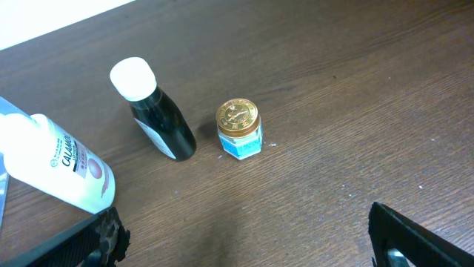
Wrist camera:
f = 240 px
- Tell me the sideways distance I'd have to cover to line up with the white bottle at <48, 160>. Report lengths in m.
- left 0.134 m
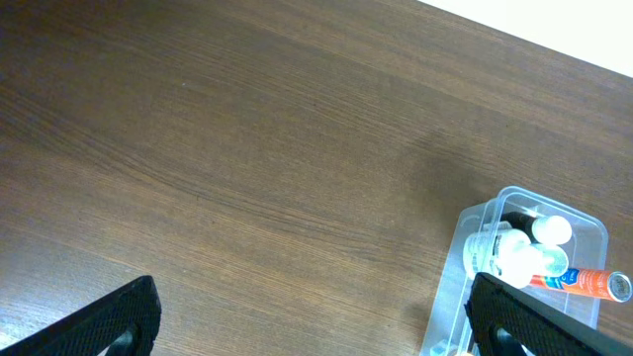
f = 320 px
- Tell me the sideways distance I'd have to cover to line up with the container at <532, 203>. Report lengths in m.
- right 0.247 m
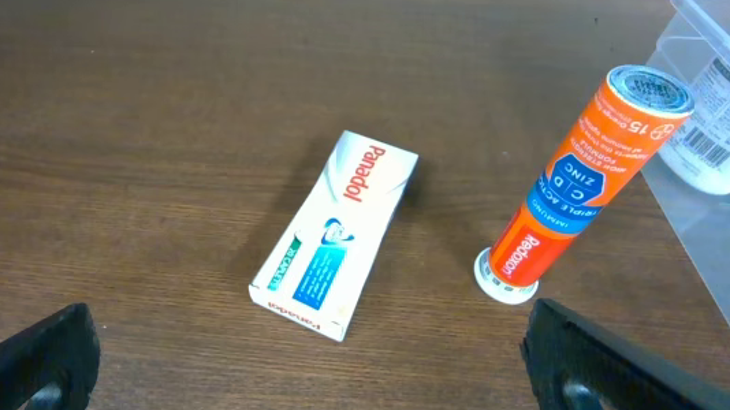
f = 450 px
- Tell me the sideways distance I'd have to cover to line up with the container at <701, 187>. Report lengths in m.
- right 0.228 m
